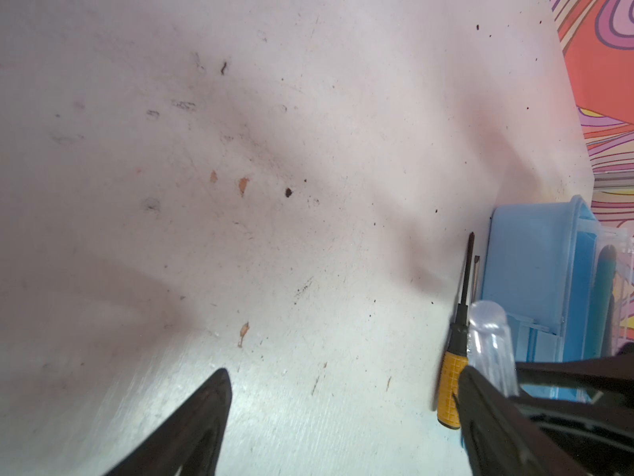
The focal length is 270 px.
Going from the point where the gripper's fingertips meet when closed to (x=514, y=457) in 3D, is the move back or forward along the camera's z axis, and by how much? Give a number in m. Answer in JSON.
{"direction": "back", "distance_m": 0.033}

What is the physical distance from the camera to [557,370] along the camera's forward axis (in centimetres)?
12.2

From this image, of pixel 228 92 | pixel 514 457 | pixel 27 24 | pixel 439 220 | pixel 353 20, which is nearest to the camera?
pixel 514 457

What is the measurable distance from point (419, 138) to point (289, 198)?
117mm

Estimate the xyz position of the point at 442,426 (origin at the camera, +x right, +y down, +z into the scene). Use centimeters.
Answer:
(11.9, 16.6, 24.3)

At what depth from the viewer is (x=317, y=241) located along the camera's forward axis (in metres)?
0.148

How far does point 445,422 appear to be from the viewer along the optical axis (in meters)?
0.216

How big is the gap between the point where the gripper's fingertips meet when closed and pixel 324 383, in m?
0.072

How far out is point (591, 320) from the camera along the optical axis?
25.9cm

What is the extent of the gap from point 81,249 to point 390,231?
0.155 meters

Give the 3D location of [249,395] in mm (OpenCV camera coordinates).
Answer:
(-32, 71, 133)

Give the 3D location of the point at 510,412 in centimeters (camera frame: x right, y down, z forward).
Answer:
(5.3, 4.4, 6.8)

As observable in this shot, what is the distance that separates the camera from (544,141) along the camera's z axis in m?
0.359

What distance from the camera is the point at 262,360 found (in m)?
0.136

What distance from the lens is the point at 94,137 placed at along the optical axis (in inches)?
3.77

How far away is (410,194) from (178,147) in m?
0.148

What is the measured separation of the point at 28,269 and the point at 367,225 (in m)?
0.145

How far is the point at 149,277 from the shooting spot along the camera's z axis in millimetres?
107

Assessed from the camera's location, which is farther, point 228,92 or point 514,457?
point 228,92

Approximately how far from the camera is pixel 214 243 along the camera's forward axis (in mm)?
119

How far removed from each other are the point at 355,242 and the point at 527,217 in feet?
0.653

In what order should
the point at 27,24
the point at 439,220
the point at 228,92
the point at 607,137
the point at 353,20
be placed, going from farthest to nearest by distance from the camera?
the point at 607,137
the point at 439,220
the point at 353,20
the point at 228,92
the point at 27,24

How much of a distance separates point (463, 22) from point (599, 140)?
62.3 cm

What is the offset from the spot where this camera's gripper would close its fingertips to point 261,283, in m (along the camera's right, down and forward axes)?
(-0.035, -0.029, 0.038)

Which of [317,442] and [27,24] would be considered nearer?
[27,24]

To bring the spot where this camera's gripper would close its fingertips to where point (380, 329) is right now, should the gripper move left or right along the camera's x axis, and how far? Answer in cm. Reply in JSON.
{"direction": "right", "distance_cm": 3.7}

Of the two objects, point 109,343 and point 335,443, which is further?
point 335,443
